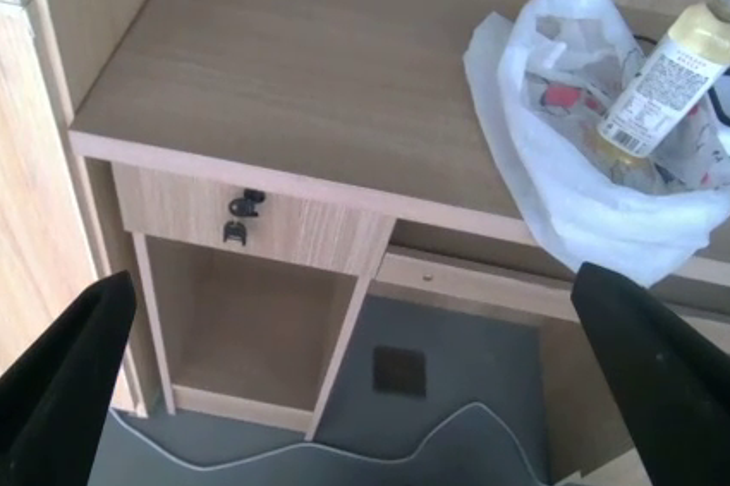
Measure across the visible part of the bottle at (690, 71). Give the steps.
Real size ≈ 6.0 cm
Opposite edges: (658, 47), (710, 86)
Size in pixels = √((710 − 658)² + (86 − 47)²) = 65 px
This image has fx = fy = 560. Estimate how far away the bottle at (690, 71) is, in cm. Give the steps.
Distance from the camera = focal length × real size / size in pixels = 560 × 6.0 / 65 = 51.7 cm
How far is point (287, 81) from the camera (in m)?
0.59
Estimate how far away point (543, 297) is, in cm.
63.0
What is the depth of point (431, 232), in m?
0.60
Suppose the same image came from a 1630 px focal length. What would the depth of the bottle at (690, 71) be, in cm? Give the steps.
Distance from the camera = focal length × real size / size in pixels = 1630 × 6.0 / 65 = 150.5 cm
